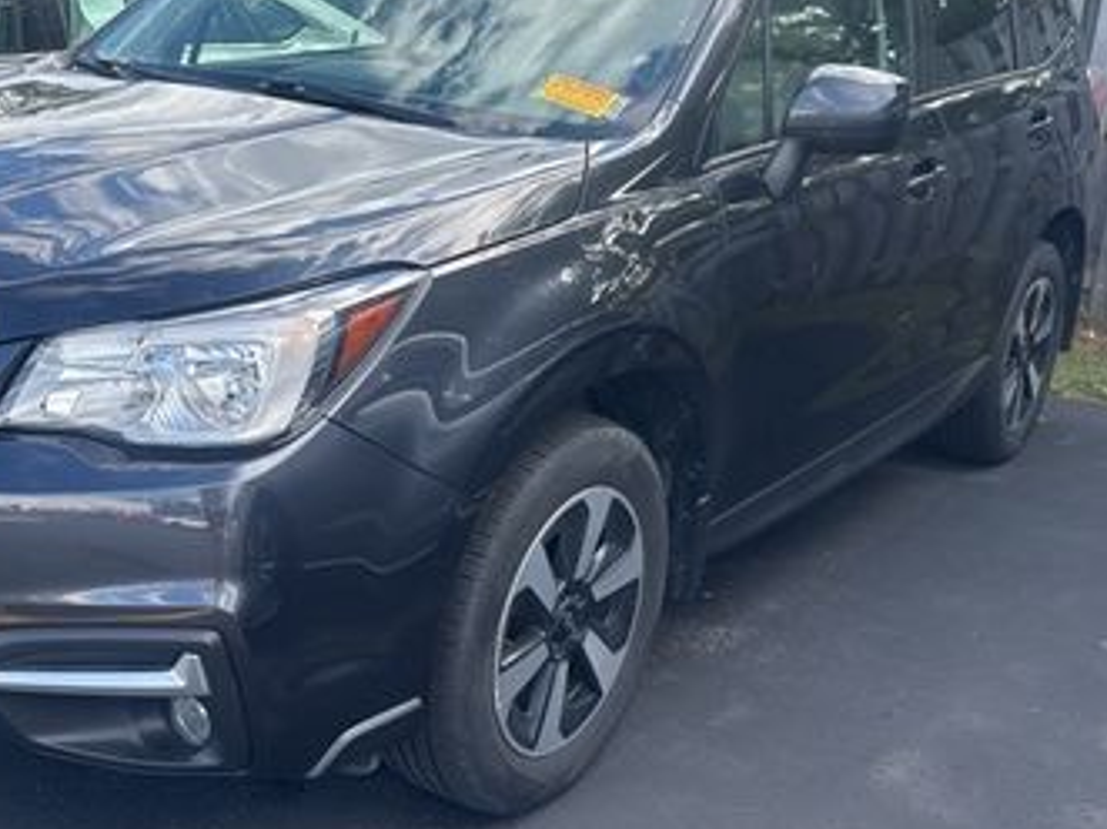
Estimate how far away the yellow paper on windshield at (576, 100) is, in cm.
329.7
